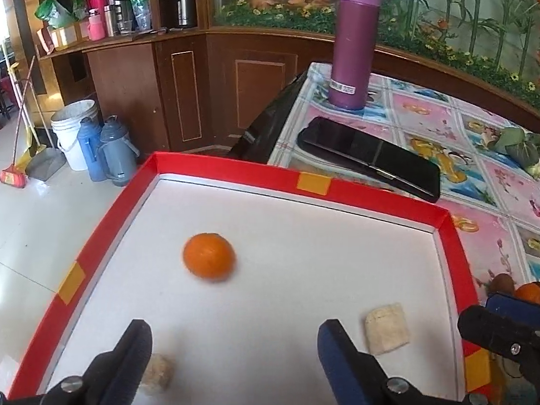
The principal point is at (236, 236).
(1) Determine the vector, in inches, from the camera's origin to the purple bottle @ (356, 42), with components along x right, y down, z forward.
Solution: (6.7, -11.1, 12.7)
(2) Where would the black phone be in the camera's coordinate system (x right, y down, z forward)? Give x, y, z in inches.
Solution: (4.0, -4.6, 12.0)
